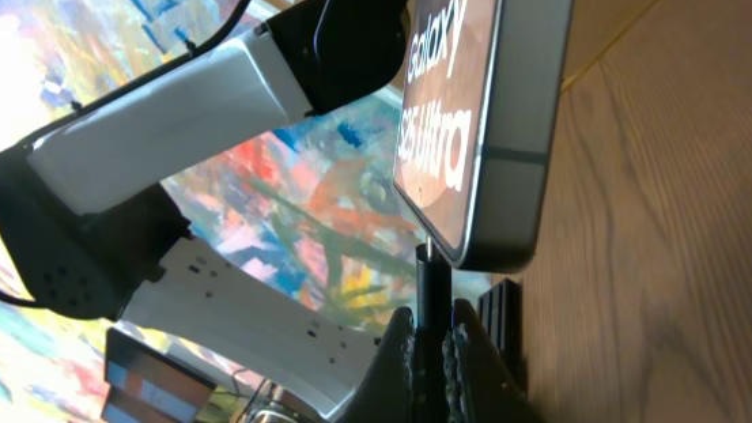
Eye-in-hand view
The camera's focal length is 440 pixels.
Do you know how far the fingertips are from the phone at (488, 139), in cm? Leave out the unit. 6.2
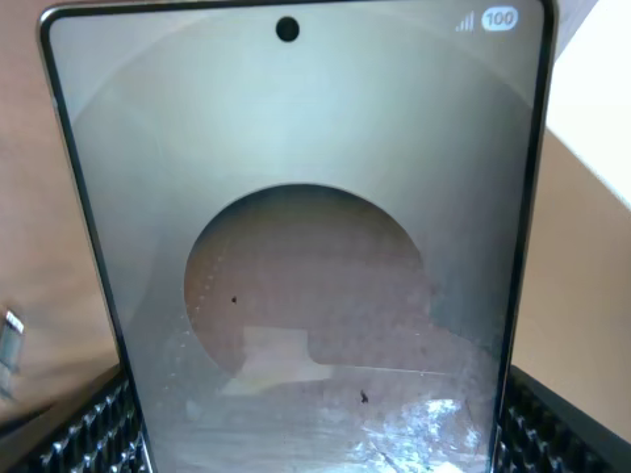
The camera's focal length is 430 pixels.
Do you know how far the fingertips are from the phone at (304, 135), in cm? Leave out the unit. 5.7
